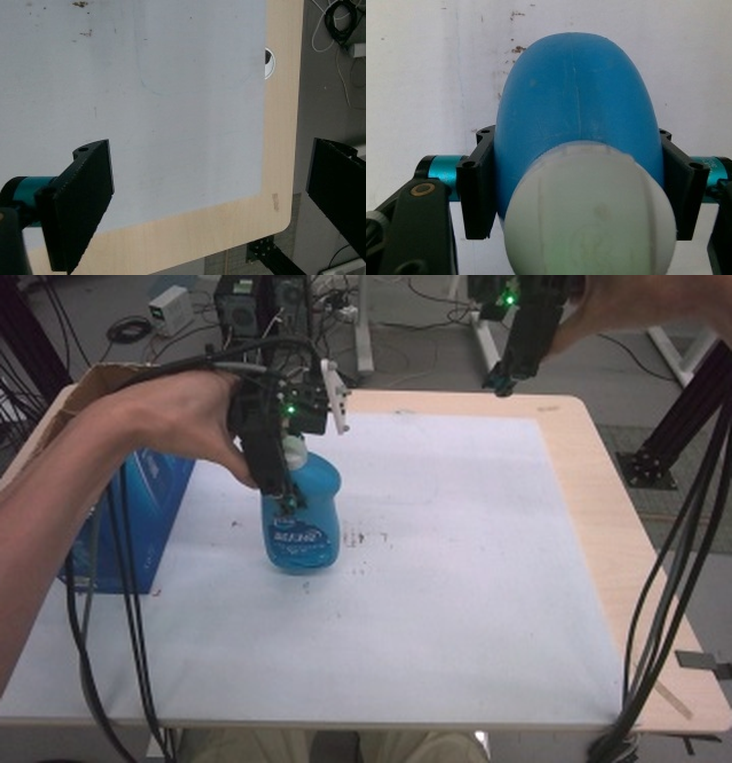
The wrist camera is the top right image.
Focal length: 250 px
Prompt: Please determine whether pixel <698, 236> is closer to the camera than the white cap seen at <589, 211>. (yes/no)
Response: No.

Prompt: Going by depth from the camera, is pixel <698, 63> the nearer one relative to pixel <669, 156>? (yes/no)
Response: No.

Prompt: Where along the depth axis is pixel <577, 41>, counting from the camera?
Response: 9.5 centimetres.

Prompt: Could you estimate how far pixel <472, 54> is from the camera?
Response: 24.8 centimetres.

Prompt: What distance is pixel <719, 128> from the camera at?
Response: 25.1 centimetres.

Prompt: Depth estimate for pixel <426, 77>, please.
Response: 25.3 centimetres.

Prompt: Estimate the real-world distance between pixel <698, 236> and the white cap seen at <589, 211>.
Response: 27.7 centimetres.

